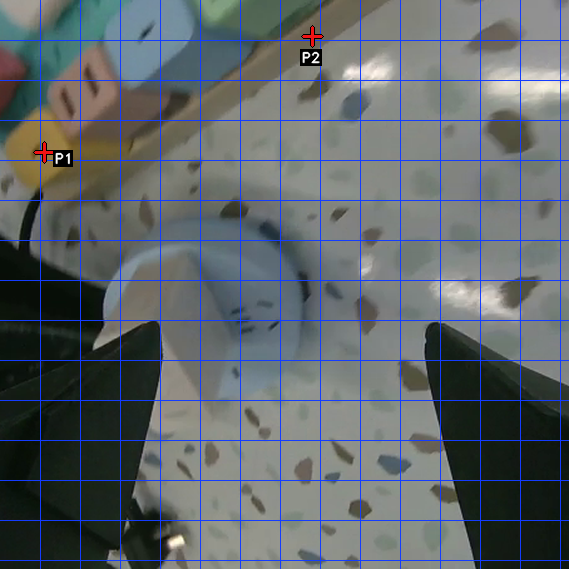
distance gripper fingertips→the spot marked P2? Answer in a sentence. Distance from the claw tips to the spot marked P2 is estimated at 14.3 cm.
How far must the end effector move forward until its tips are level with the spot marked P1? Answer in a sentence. The spot marked P1 lies ahead of the gripper tips, along the gripper axis, by 11.0 cm.
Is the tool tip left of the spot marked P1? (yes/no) no
